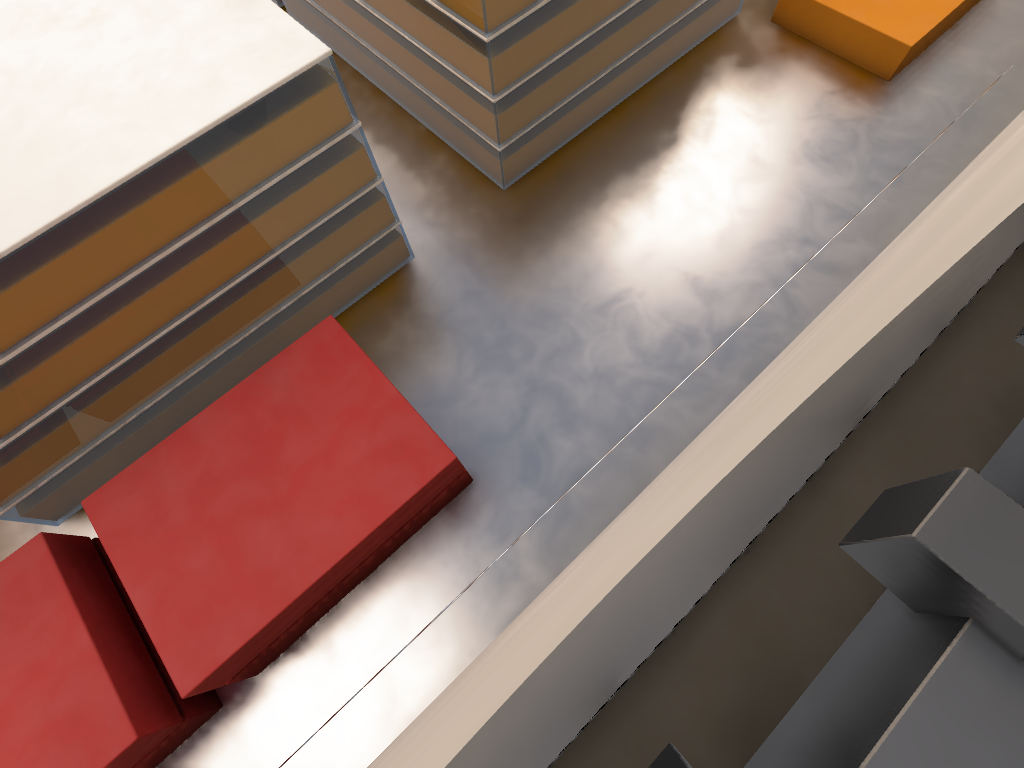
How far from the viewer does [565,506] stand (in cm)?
47.7

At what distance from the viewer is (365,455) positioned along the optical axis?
18.64 inches

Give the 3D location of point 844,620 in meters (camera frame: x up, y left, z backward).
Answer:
(-0.239, -0.336, -0.493)

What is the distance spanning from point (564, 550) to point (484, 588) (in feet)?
0.270

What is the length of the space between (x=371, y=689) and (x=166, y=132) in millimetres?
501

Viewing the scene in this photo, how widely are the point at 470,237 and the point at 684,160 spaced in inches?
13.47

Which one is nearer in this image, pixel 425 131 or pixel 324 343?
pixel 324 343

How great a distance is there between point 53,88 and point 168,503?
38.5cm

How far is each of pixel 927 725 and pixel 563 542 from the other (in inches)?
10.54

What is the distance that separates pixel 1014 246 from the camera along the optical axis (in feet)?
1.803

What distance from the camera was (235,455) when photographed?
483mm

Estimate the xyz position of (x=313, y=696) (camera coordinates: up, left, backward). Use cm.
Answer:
(-32.0, 20.3, -50.1)

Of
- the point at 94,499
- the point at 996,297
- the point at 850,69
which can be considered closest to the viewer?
the point at 94,499

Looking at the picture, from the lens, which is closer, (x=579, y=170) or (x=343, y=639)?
(x=343, y=639)

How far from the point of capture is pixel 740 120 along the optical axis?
2.475 feet

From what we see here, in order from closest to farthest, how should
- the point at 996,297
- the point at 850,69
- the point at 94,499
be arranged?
the point at 94,499 < the point at 996,297 < the point at 850,69

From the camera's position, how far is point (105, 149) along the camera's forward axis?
397 millimetres

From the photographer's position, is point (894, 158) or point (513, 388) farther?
point (894, 158)

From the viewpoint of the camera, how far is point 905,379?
1.912 ft

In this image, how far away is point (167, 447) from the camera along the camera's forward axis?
49.1cm

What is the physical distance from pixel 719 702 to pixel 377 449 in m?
0.413

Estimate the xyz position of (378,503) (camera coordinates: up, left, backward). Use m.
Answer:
(-0.111, 0.124, -0.455)

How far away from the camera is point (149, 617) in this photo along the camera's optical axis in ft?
1.415
